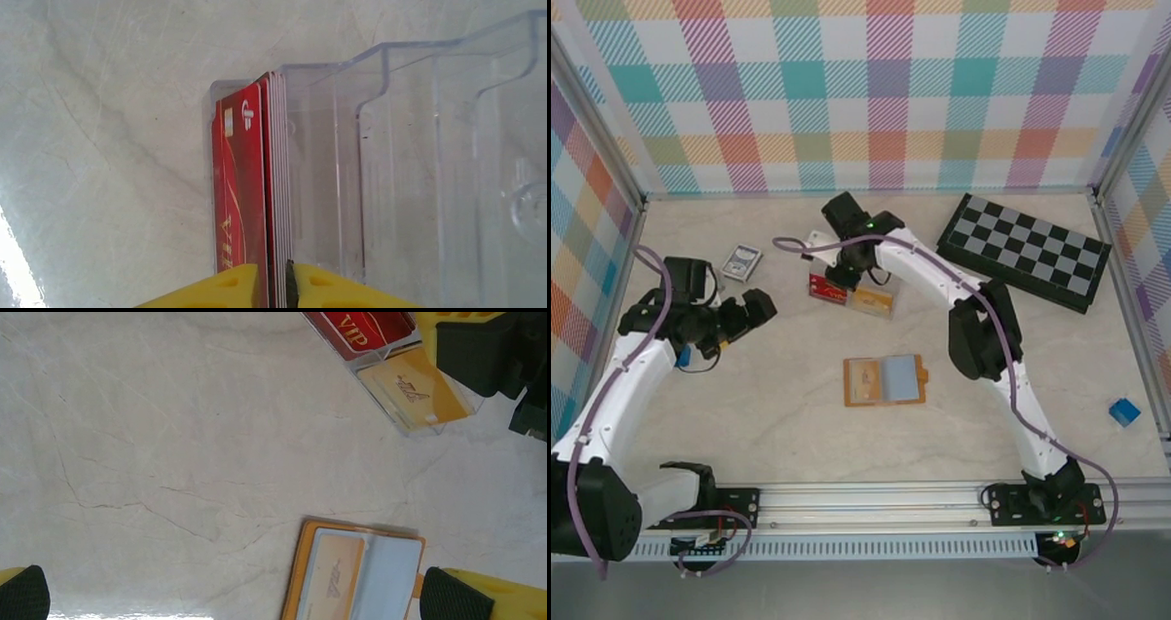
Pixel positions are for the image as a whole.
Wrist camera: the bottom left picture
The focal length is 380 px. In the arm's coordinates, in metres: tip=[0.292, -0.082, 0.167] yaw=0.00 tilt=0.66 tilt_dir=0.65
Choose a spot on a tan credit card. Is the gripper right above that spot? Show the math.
Tan credit card: at (332, 587)
Spot straight below the gripper: (94, 490)
Gap right in the image ≈ 0.184 m
Gap up in the image ≈ -0.100 m
Image right, in the arm's axes = (cos(yaw), sin(yaw)) = (cos(0.00), sin(0.00)) = (1.000, 0.000)
Image up, in the arm's axes = (-sin(yaw), cos(yaw)) = (0.000, 1.000)
Move = gap right * image right + gap up * image up = 0.184 * (1.000, 0.000) + (-0.100) * (0.000, 1.000) = (0.184, -0.100) m
Target = tip + move = (0.292, -0.082) + (0.184, -0.100) = (0.476, -0.182) m
Distance to move = sqrt(0.184^2 + (-0.100)^2) = 0.209 m
Lined up (within 0.02 m)? 0.209 >= 0.02, so no
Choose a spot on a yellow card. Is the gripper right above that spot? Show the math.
Yellow card: at (416, 393)
Spot straight below the gripper: (94, 490)
Gap right in the image ≈ 0.248 m
Gap up in the image ≈ 0.058 m
Image right, in the arm's axes = (cos(yaw), sin(yaw)) = (cos(0.00), sin(0.00)) = (1.000, 0.000)
Image up, in the arm's axes = (-sin(yaw), cos(yaw)) = (0.000, 1.000)
Move = gap right * image right + gap up * image up = 0.248 * (1.000, 0.000) + 0.058 * (0.000, 1.000) = (0.248, 0.058) m
Target = tip + move = (0.292, -0.082) + (0.248, 0.058) = (0.540, -0.024) m
Distance to move = sqrt(0.248^2 + 0.058^2) = 0.255 m
Lined up (within 0.02 m)? 0.255 >= 0.02, so no
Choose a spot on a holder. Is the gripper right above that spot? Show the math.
Holder: at (353, 584)
Spot straight below the gripper: (94, 490)
Gap right in the image ≈ 0.208 m
Gap up in the image ≈ -0.103 m
Image right, in the arm's axes = (cos(yaw), sin(yaw)) = (cos(0.00), sin(0.00)) = (1.000, 0.000)
Image up, in the arm's axes = (-sin(yaw), cos(yaw)) = (0.000, 1.000)
Move = gap right * image right + gap up * image up = 0.208 * (1.000, 0.000) + (-0.103) * (0.000, 1.000) = (0.208, -0.103) m
Target = tip + move = (0.292, -0.082) + (0.208, -0.103) = (0.500, -0.185) m
Distance to move = sqrt(0.208^2 + (-0.103)^2) = 0.232 m
Lined up (within 0.02 m)? 0.232 >= 0.02, so no
